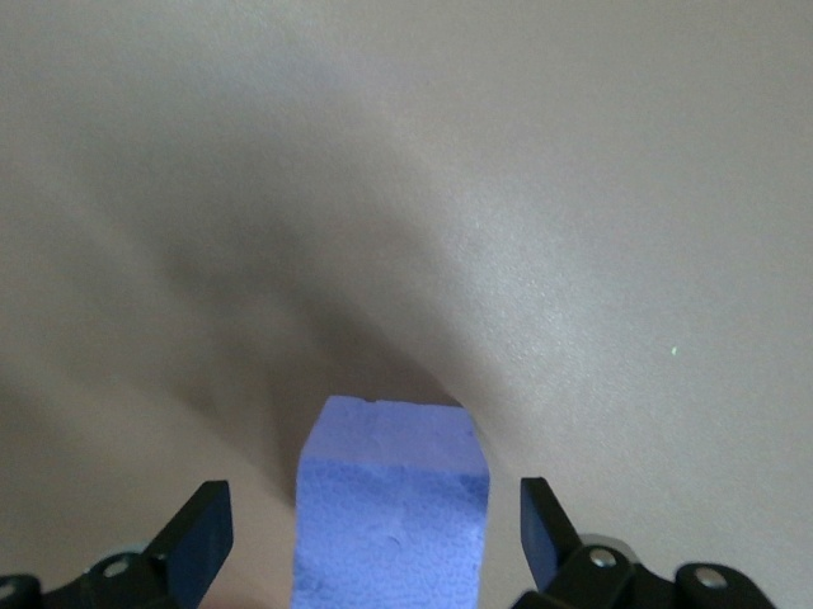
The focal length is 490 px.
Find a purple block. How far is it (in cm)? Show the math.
Pixel: (394, 472)
Edges: (296, 501), (485, 510)
Apparent size = √((485 − 296)² + (510 − 501)²) = 189 px
Physical size ≈ 5.8 cm
Depth = focal length × physical size / apparent size = 490 × 5.8 / 189 = 15.0 cm
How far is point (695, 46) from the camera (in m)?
0.19
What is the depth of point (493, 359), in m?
0.20
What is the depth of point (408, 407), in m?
0.20
